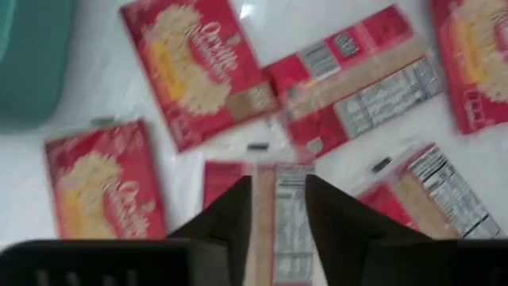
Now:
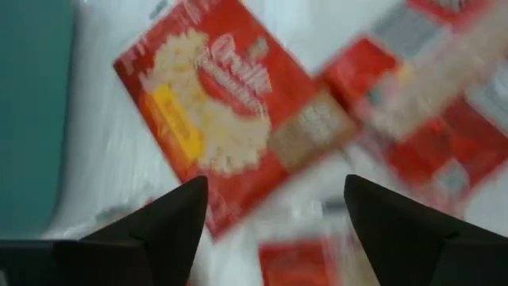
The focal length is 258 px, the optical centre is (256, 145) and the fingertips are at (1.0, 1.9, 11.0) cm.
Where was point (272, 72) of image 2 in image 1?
[239, 59]
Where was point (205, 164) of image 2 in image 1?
[183, 104]
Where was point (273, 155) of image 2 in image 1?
[227, 110]
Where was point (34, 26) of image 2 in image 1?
out of view
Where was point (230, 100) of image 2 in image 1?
[208, 68]
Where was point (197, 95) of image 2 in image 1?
[185, 57]
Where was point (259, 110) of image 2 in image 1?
[225, 80]
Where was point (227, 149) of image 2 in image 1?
[199, 99]
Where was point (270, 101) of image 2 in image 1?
[233, 77]
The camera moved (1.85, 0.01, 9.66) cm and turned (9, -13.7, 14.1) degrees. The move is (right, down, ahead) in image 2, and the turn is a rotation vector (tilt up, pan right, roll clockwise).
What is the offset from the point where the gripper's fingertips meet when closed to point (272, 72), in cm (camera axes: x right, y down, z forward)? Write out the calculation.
Match in image 1: (239, 59)
Lens distortion: small
With the camera's turn undone = (239, 59) rotated by (-9, 13.7, -14.1) degrees = (285, 101)
Shift in y = 101 − 72 = 29 px
Pixels from centre = 101 − 145 = -44 px
Depth = (focal length × move down − pixels from centre × move ahead) ÷ shift = (258 × 0.01 − (-44) × 9.66) ÷ 29 = (2.58 − (-425.04)) ÷ 29 = 427.62 ÷ 29 = 14.7 cm
Right of the camera = (x − centre x) × depth ÷ focal length = (272 − 256) × 14.7 ÷ 258 = 0.9 cm
Down from the camera = (y − centre y) × depth ÷ focal length = (72 − 145) × 14.7 ÷ 258 = -4.2 cm
From the fingertips = (right, down, depth) − fingertips = (0.9, -4.2, 14.7) − (1.0, 1.9, 11.0) = (-0.1, -6.1, 3.7) cm
Would the fingertips close on that exact spot? no
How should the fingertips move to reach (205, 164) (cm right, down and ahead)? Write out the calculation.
Match in image 1: (183, 104)
Lens distortion: small
With the camera's turn undone = (183, 104) rotated by (-9, 13.7, -14.1) degrees = (244, 156)
Shift in x = 244 − 205 = 39 px
Pixels from centre = 244 − 256 = -12 px
Depth = (focal length × move right − pixels from centre × move ahead) ÷ shift = (258 × 1.85 − (-12) × 9.66) ÷ 39 = (477.3 − (-115.92)) ÷ 39 = 593.22 ÷ 39 = 15.2 cm
Right of the camera = (x − centre x) × depth ÷ focal length = (205 − 256) × 15.2 ÷ 258 = -3.0 cm
Down from the camera = (y − centre y) × depth ÷ focal length = (164 − 145) × 15.2 ÷ 258 = 1.1 cm
From the fingertips = (right, down, depth) − fingertips = (-3.0, 1.1, 15.2) − (1.0, 1.9, 11.0) = (-4.0, -0.8, 4.2) cm
Would the fingertips close on that exact spot? no
